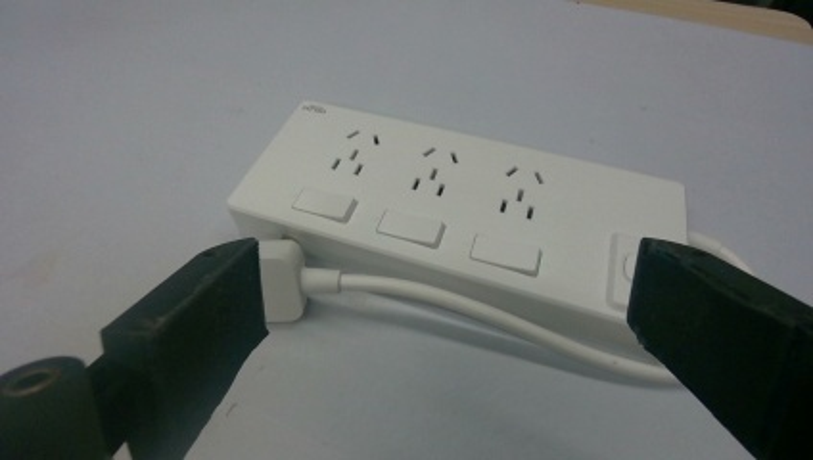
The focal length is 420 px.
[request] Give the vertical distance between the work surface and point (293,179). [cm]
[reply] 2.4 centimetres
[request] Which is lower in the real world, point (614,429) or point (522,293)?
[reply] point (614,429)
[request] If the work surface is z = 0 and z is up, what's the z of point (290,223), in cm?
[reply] 2.4 centimetres
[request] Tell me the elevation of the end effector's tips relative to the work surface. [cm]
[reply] 8.5 centimetres
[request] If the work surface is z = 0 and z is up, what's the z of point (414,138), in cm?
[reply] 2.4 centimetres
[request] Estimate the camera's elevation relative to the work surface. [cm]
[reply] 18.1 centimetres
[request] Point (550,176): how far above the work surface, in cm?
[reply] 2.4 centimetres
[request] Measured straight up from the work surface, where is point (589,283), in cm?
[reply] 2.4 centimetres
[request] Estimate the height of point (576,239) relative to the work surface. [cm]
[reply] 2.4 centimetres
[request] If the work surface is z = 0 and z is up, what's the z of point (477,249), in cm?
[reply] 2.5 centimetres
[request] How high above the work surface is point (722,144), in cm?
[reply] 0.0 centimetres
